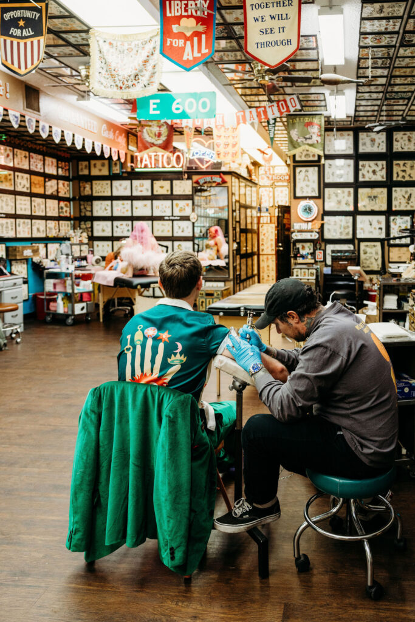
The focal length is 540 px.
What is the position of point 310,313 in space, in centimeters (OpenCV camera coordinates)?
(45, 1, 240)

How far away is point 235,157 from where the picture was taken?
28.5ft

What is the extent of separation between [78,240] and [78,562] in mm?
9837

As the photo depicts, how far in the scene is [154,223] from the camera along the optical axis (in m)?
12.4

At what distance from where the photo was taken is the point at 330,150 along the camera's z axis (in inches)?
425

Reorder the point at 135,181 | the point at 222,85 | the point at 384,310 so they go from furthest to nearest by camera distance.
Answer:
1. the point at 135,181
2. the point at 222,85
3. the point at 384,310

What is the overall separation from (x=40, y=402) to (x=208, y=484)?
3038 mm

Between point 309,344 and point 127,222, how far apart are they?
35.3 feet

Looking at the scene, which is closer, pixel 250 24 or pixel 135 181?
pixel 250 24

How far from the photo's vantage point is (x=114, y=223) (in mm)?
12586

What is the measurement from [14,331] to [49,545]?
605 cm

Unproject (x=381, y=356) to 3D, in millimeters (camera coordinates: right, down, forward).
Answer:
(715, 186, 2238)

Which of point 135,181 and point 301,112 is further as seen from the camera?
point 135,181

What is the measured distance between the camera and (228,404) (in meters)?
3.19

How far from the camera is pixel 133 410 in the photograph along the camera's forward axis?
2.30 metres

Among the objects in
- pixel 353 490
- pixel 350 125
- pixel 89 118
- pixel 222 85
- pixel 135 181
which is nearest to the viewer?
pixel 353 490

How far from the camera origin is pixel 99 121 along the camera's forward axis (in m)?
9.18

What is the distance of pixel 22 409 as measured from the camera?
484cm

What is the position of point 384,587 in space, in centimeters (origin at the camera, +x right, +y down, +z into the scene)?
(75, 117, 230)

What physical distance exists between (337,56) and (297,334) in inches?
203

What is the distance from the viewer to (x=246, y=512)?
248 centimetres

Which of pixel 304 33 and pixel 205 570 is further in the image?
pixel 304 33

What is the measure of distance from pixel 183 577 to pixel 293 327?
1203 mm
